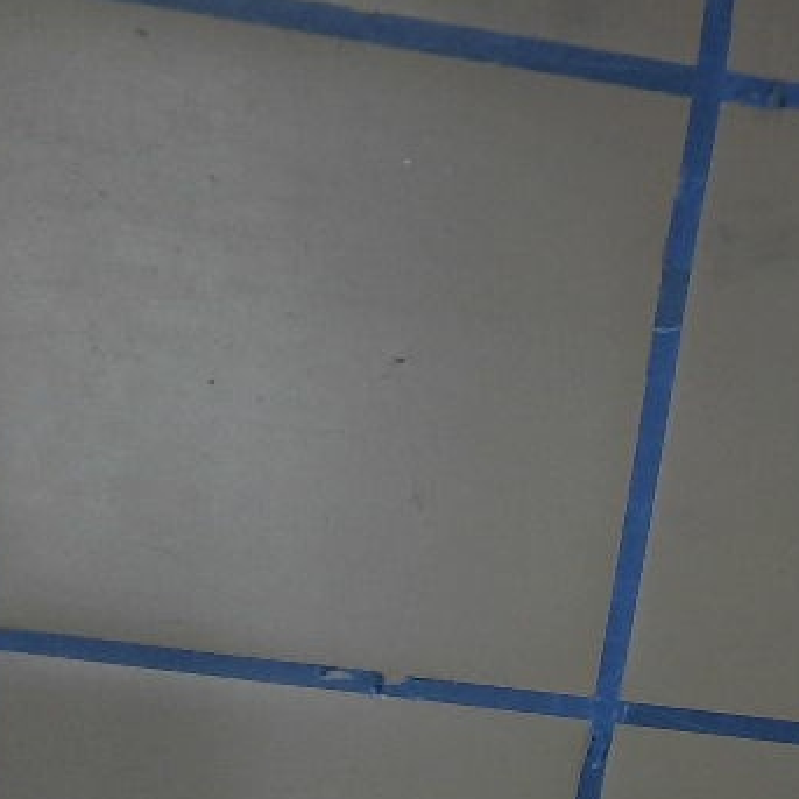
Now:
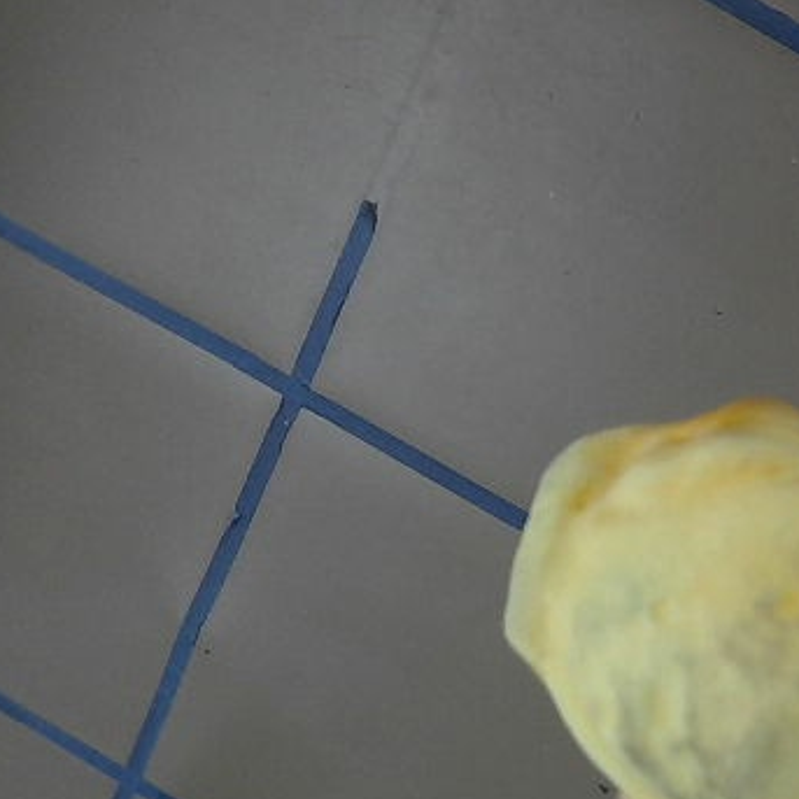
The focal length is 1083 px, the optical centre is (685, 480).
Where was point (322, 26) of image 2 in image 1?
out of view
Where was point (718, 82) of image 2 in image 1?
[284, 105]
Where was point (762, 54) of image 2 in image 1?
[319, 56]
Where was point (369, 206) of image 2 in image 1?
out of view
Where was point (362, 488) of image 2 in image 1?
[89, 710]
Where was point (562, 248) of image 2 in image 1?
[192, 355]
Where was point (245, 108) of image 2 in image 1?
out of view
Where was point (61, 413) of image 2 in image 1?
out of view
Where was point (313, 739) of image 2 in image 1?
out of view
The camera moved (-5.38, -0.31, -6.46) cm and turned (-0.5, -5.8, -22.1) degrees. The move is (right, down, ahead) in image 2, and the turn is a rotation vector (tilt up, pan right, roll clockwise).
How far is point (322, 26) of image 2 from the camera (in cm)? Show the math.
Match in image 1: out of view, so can't triangulate
Depth by eye ≈ 45.1 cm
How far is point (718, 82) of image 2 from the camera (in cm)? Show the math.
Match in image 1: (284, 105)
Lens distortion: small
Corrected for the turn = (284, 105) rotated by (0.5, 5.8, 22.1) degrees = (567, 4)
Disparity in x = 567 - 718 = -151 px
Pixels from centre = 567 - 685 = -118 px
Depth = (focal length * move right - pixels from centre * move ahead) / disparity = (1083 * (-5.38) - (-118) * (-6.46)) / (-151) = (-5826.54 - 762.28) / (-151) = -6588.82 / (-151) = 43.6 cm
